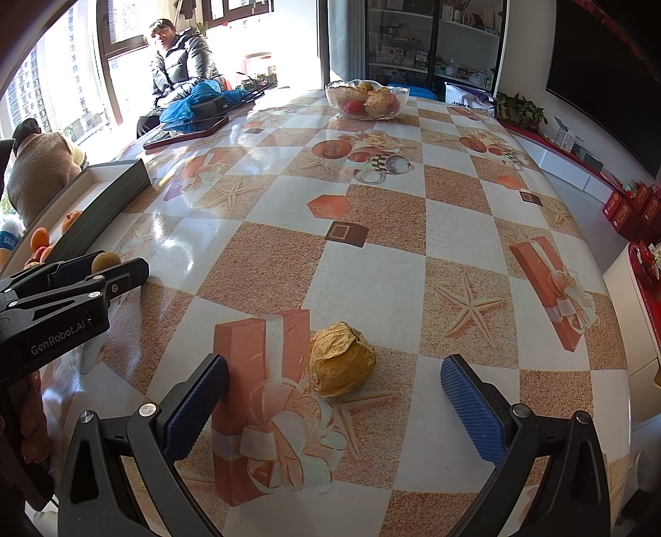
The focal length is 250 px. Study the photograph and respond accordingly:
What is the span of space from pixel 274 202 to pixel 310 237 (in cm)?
4.9

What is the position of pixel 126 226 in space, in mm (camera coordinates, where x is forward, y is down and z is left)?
(182, -54, 199)

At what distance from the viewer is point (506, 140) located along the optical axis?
0.957ft

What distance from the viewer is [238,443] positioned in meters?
0.090

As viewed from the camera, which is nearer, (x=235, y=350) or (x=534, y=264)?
(x=235, y=350)

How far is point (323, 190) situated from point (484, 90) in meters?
1.858

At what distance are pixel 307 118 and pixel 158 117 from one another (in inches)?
51.41

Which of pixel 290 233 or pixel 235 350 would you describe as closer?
pixel 235 350

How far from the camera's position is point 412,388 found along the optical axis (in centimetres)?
10.6

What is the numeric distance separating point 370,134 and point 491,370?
0.283 metres

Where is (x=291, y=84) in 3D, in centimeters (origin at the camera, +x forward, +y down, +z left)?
(107.1, -108.5, 23.2)

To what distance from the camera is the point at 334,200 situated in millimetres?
187

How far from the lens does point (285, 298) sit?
0.136 metres

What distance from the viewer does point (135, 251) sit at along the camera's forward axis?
16.0 centimetres

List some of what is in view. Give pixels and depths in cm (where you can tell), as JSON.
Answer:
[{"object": "white bag", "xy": [469, 98], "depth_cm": 108.0}, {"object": "paper-wrapped fruit", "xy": [341, 359], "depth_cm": 9.1}, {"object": "glass fruit bowl", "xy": [367, 98]}]

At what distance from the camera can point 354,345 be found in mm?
93

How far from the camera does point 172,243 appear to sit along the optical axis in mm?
163

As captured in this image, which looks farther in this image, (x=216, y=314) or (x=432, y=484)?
(x=216, y=314)
